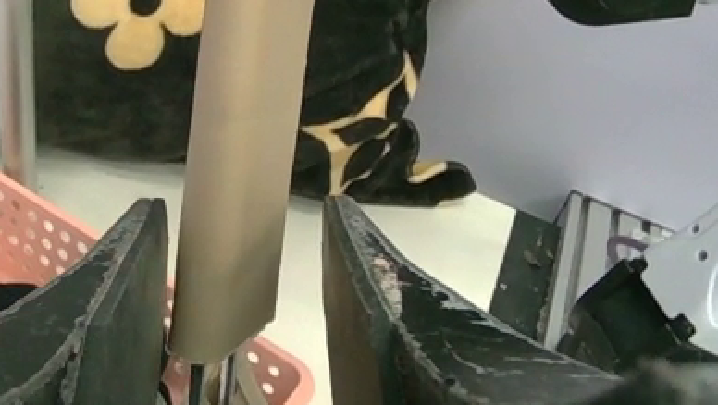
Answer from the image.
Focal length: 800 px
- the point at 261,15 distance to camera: 4.6 in
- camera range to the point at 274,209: 5.1 in
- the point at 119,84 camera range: 23.7 in
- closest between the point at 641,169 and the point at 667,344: The point at 667,344
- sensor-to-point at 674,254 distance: 19.2 in
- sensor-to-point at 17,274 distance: 21.7 in
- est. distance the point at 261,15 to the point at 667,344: 16.8 in
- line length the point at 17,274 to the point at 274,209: 19.1 in
